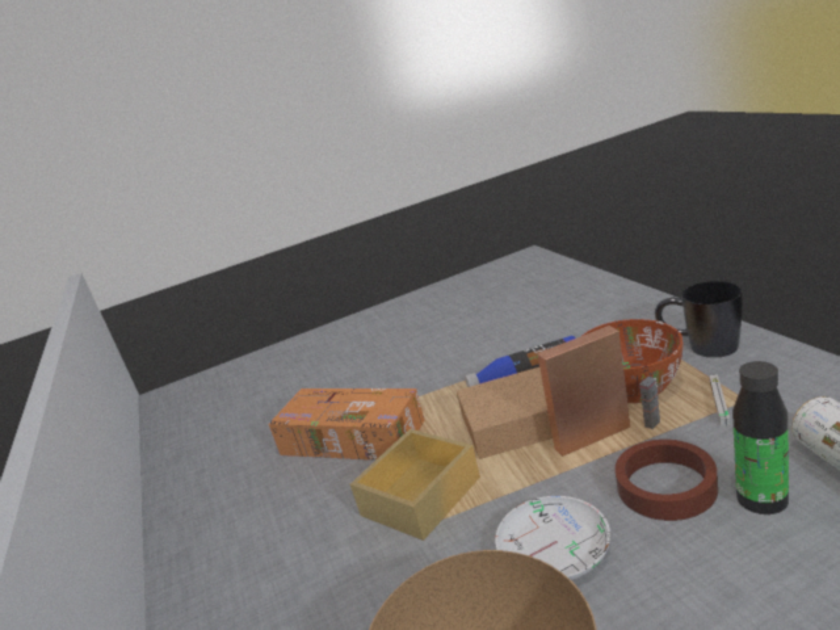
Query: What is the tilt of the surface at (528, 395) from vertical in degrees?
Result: 90
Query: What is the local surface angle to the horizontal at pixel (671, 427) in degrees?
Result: 1
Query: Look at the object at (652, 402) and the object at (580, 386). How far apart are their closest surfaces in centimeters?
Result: 1.5
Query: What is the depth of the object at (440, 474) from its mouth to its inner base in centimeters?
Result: 3.9
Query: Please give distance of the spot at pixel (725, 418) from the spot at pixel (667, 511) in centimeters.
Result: 16.2
